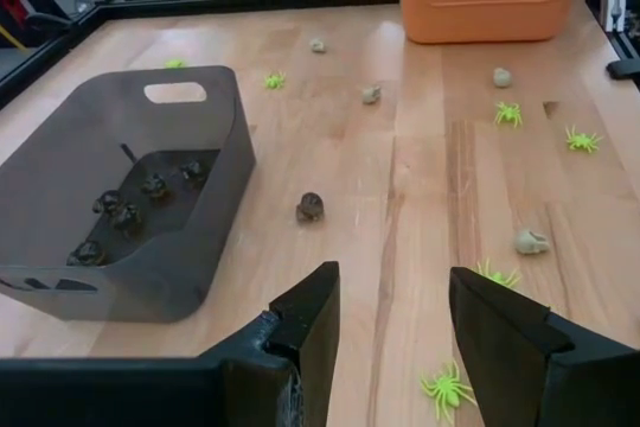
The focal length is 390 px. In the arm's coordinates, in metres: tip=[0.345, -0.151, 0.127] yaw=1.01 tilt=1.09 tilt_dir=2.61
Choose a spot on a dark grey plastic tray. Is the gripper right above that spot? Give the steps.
Dark grey plastic tray: at (112, 138)
Where the gripper would land: (384, 416)
Error right in the image: about -0.236 m
Error up in the image: about 0.223 m
Image right, in the arm's axes = (cos(yaw), sin(yaw)) = (cos(1.01), sin(1.01)) = (0.532, 0.847)
Image up, in the arm's axes = (-sin(yaw), cos(yaw)) = (-0.847, 0.532)
Move = error right * image right + error up * image up = -0.236 * (0.532, 0.847) + 0.223 * (-0.847, 0.532) = (-0.314, -0.081) m
Target = tip + move = (0.345, -0.151) + (-0.314, -0.081) = (0.031, -0.232) m
Length of the move = sqrt((-0.314)^2 + (-0.081)^2) = 0.324 m
Lined up (within 0.02 m)? 0.324 >= 0.02, so no
